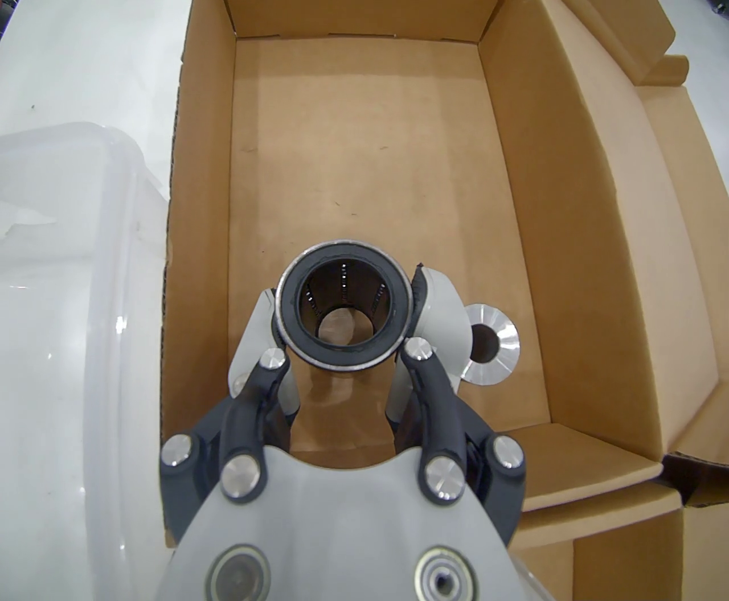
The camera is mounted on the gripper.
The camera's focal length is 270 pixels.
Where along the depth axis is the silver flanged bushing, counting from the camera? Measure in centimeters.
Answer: 12.7 centimetres
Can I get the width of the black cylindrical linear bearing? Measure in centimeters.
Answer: 5.1 centimetres
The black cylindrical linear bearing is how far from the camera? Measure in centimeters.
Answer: 10.0 centimetres
